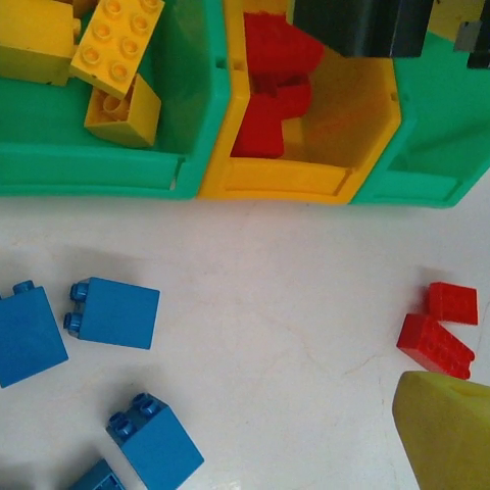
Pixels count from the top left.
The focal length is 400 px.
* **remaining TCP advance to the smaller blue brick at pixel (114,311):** 10.1 centimetres
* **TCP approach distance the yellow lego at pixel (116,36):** 17.2 centimetres
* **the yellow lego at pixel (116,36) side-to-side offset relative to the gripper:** Left: 4.0 centimetres
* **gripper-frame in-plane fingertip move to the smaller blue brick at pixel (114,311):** Left: 3.9 centimetres, down: 4.8 centimetres
